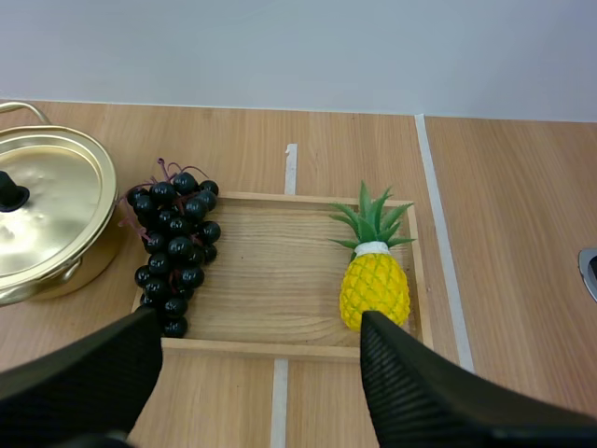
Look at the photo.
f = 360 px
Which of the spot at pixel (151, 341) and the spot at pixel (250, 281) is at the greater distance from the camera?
The spot at pixel (250, 281)
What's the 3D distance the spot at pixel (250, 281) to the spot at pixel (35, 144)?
243 millimeters
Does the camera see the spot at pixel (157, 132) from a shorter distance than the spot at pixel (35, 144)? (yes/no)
No
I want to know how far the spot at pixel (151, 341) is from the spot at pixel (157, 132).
396 millimeters
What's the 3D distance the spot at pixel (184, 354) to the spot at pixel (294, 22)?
343 millimeters
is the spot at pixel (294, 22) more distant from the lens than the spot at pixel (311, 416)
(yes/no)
Yes
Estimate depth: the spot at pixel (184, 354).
321 millimeters
